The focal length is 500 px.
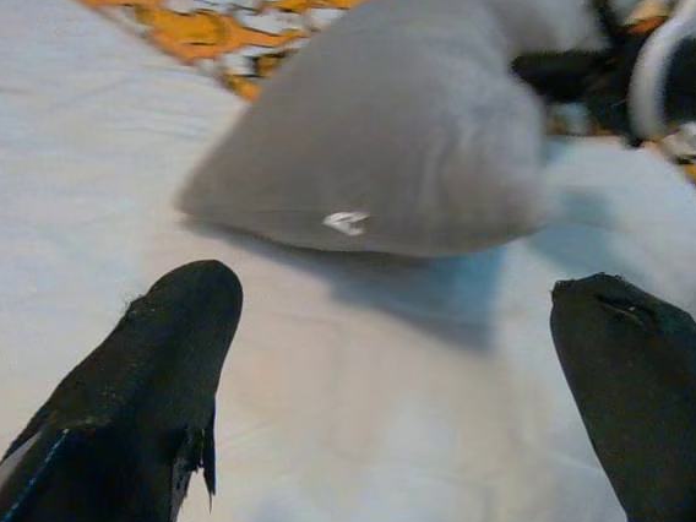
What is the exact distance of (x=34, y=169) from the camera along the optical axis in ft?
1.477

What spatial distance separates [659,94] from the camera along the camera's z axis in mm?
277

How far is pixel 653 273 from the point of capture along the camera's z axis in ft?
1.332

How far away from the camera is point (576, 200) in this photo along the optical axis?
1.476 ft

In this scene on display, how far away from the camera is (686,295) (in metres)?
0.403

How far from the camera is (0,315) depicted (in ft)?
1.097

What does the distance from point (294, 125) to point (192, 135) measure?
0.738 ft

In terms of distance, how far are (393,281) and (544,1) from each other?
235 mm

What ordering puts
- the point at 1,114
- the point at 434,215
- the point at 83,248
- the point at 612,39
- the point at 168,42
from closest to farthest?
the point at 434,215, the point at 612,39, the point at 83,248, the point at 1,114, the point at 168,42

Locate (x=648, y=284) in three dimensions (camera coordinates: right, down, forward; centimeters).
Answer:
(24.2, 1.9, 39.7)

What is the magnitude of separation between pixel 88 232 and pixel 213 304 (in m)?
0.356

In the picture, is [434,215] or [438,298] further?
[438,298]

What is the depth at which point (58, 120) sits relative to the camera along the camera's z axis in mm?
508

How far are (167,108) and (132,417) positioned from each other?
1.745 ft

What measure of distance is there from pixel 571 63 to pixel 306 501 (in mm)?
314

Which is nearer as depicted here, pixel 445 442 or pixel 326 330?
pixel 445 442

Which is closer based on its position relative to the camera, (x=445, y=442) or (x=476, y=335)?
(x=445, y=442)

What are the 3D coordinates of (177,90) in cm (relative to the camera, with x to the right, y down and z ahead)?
(-19.2, -19.2, 56.0)

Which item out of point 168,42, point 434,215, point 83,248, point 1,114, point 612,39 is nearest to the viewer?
point 434,215

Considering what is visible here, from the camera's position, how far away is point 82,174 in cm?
44.7

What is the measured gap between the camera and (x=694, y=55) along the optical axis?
26.9 cm

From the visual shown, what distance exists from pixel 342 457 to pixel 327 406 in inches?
1.25

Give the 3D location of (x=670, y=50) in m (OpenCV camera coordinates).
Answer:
(0.181, -0.118, 0.274)
